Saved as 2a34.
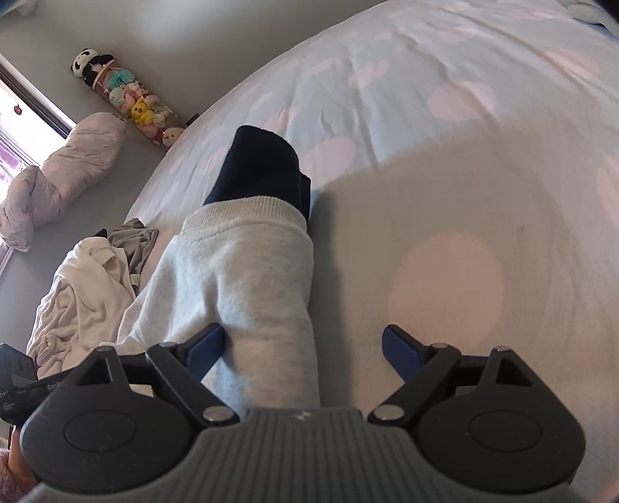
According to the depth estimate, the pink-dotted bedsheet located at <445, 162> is 18 centimetres from the camera.
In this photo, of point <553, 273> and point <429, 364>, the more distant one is point <553, 273>.
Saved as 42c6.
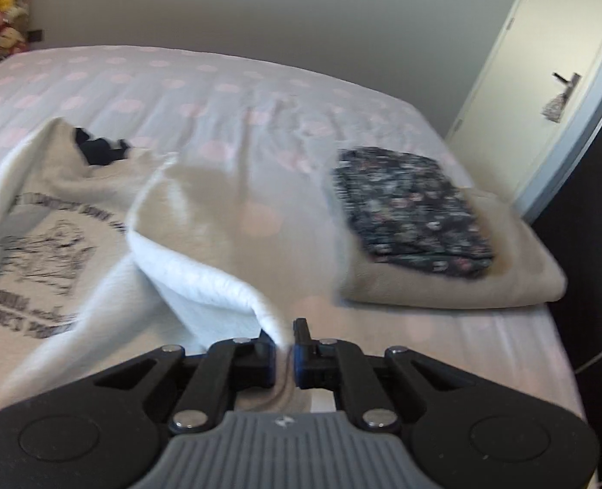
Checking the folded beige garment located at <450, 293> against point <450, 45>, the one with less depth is the folded beige garment located at <450, 293>.
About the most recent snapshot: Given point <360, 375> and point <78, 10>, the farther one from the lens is point <78, 10>.
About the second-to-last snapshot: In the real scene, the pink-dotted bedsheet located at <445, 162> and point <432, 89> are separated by 12 centimetres, point to point.
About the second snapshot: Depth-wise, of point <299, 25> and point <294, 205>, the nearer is point <294, 205>.
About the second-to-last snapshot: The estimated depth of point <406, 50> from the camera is 31 centimetres.
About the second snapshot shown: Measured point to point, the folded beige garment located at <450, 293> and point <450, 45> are 195 centimetres apart.
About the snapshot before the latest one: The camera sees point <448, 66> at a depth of 23 centimetres.
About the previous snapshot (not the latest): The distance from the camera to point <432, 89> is 23 centimetres.
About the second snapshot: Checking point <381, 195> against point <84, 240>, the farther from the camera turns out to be point <381, 195>.
